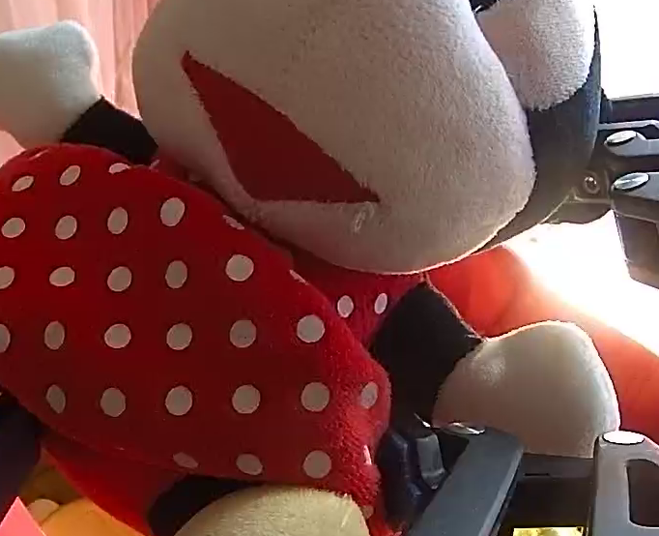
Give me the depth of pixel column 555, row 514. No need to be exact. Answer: approximately 9 centimetres
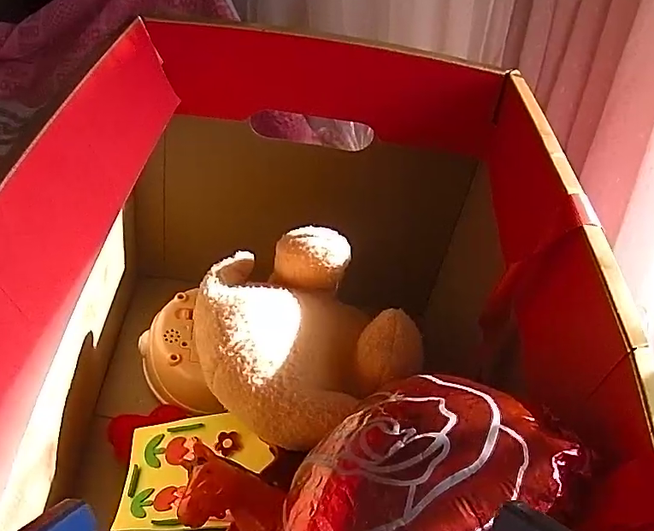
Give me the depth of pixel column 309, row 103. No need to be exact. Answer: approximately 42 centimetres
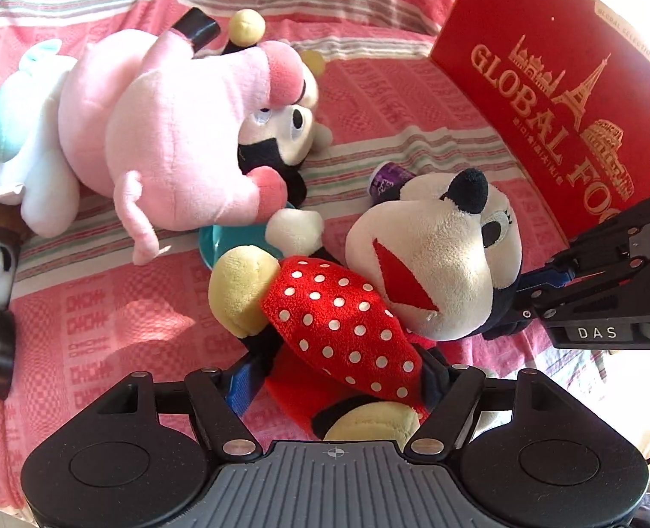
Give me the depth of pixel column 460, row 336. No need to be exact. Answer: approximately 13 centimetres
